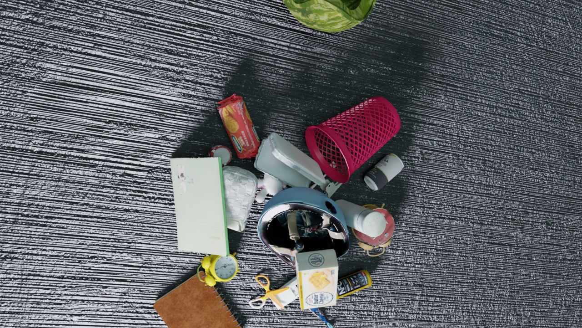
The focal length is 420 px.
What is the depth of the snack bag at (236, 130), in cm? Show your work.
Edge pixels: (227, 97), (252, 157)
Actual size ≈ 17.5 cm
Apparent size = sqrt((252 - 227)^2 + (157 - 97)^2) = 65 px
Depth = focal length * actual size / apparent size = 420 * 17.5 / 65 = 113.1 cm
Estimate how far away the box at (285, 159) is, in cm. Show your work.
Edge pixels: (261, 141), (322, 185)
Actual size ≈ 20.8 cm
Apparent size = sqrt((322 - 261)^2 + (185 - 141)^2) = 75 px
Depth = focal length * actual size / apparent size = 420 * 20.8 / 75 = 116.5 cm
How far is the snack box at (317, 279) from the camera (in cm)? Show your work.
Edge pixels: (317, 250), (317, 307)
Actual size ≈ 15.5 cm
Apparent size = 307 - 250 = 57 px
Depth = focal length * actual size / apparent size = 420 * 15.5 / 57 = 114.2 cm
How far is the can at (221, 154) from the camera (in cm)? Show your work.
Edge pixels: (211, 147), (230, 160)
Actual size ≈ 6.2 cm
Apparent size = sqrt((230 - 211)^2 + (160 - 147)^2) = 23 px
Depth = focal length * actual size / apparent size = 420 * 6.2 / 23 = 113.2 cm
